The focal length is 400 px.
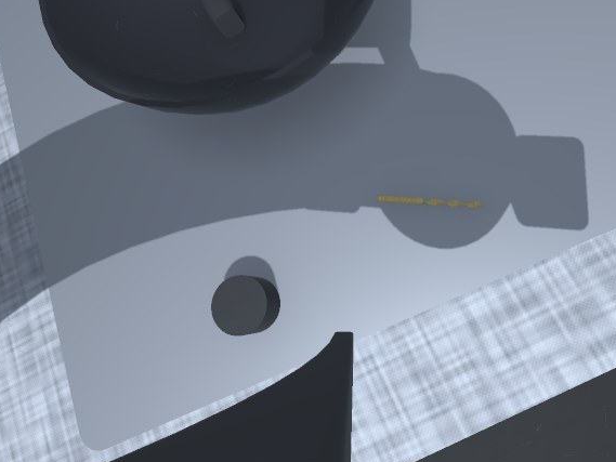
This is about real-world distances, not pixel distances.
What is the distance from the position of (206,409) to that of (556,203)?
211 millimetres

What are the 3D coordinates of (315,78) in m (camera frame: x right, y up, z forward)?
(0.005, 0.091, 0.238)

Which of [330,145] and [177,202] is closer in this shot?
[330,145]

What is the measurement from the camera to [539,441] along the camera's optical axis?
0.785 meters

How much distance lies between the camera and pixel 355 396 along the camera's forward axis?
0.660 feet

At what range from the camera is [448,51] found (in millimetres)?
216

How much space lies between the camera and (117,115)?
0.276 meters

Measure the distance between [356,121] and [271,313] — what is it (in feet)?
0.377

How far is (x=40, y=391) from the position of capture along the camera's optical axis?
25.7 centimetres

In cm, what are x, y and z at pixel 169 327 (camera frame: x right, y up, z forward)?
(-7.6, -5.4, 23.9)

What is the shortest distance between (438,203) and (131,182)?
187mm

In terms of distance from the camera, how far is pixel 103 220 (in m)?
0.265

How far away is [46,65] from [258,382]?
26.3cm

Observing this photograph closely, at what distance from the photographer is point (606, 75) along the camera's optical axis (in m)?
0.187

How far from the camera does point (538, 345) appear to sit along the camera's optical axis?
17.8 centimetres

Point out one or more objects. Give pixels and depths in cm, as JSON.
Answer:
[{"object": "bowl", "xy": [179, 43], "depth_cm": 26.2}, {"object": "cap", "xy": [245, 305], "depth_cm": 20.7}]
